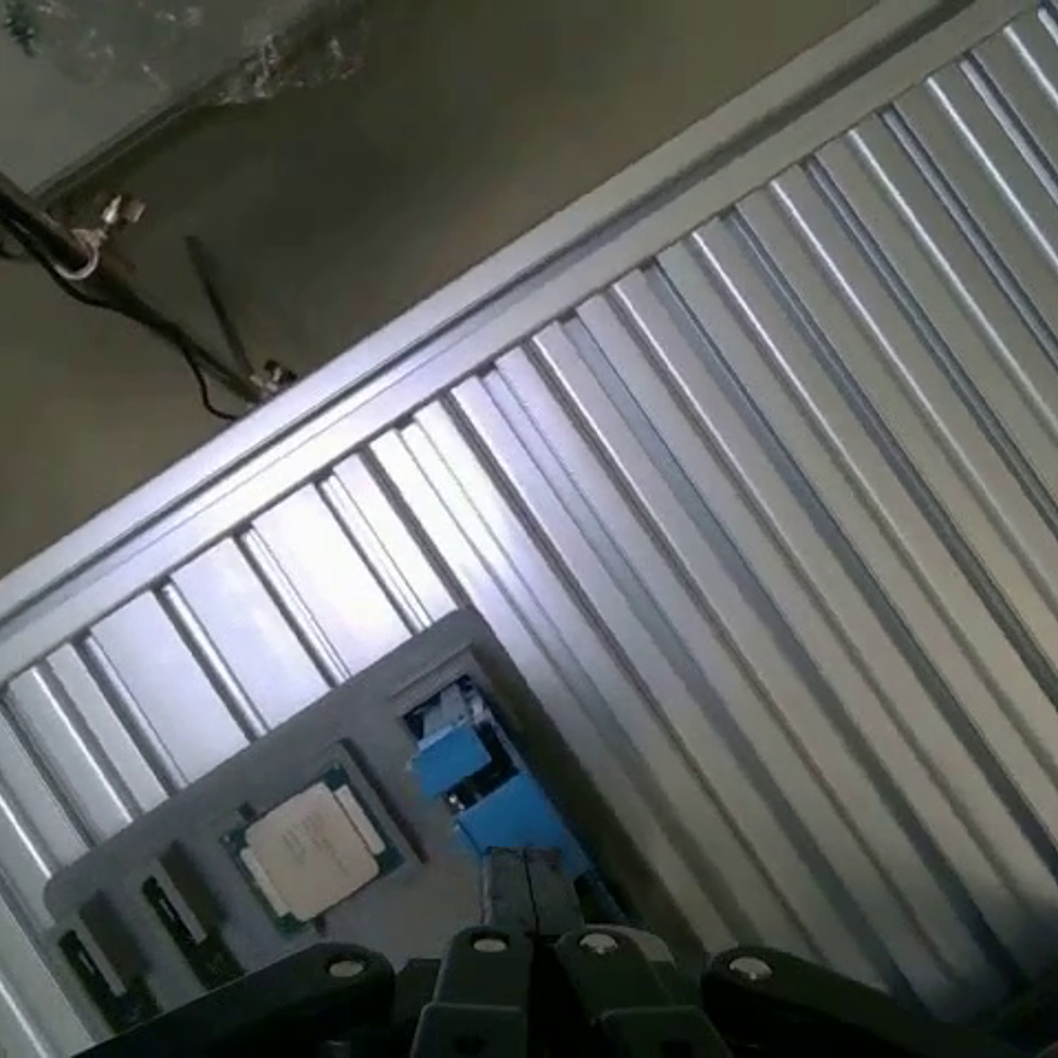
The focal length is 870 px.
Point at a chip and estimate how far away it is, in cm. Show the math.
Pixel: (311, 849)
Edges: (259, 886), (367, 817)
Size in the image = sqrt((367 - 259)^2 + (886 - 817)^2) = 128 px
True size: about 4.8 cm
Depth = focal length * true size / size in the image = 870 * 4.8 / 128 = 32.6 cm
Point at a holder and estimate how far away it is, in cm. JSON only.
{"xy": [378, 688], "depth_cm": 34.3}
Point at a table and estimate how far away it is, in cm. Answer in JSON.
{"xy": [812, 439], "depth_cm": 35.3}
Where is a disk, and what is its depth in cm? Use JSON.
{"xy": [463, 759], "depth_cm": 18.6}
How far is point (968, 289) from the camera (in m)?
0.36
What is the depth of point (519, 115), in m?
1.23
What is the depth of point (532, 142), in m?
1.22
